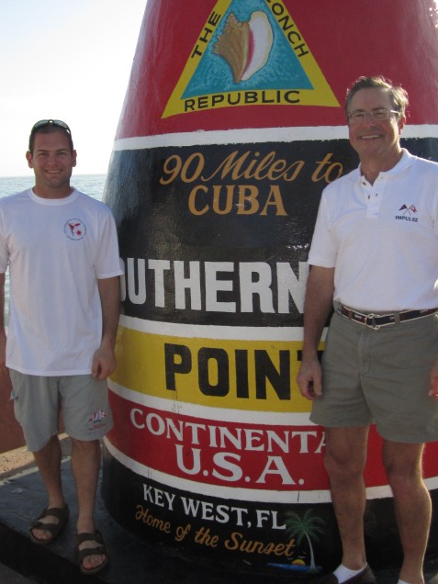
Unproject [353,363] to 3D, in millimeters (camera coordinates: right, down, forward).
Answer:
(473, 251, 2698)

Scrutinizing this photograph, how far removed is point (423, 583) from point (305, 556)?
0.51 meters

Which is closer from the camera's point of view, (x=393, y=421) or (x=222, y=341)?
(x=393, y=421)

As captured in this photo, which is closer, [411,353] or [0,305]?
[411,353]

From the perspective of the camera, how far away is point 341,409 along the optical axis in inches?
109

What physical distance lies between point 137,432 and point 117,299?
63 cm

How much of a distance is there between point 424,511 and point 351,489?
28 centimetres

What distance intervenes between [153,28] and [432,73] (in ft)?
4.18

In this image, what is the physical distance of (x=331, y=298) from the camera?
2819 mm

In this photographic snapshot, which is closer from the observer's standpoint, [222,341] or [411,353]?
[411,353]

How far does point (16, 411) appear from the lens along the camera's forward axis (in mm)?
3368

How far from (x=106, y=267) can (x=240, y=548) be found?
1.32m

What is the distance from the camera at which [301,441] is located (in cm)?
308

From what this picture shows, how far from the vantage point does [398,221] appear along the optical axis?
2.52 meters

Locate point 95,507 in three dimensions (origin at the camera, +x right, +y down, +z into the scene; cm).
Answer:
(-63, 111, 390)

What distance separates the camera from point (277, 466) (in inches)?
123

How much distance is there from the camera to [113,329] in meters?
3.30

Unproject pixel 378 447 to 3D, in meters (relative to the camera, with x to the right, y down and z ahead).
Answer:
(0.65, 0.63, 3.11)

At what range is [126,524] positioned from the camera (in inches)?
143

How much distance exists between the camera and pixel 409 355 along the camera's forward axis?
2577mm

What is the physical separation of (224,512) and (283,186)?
1.39m
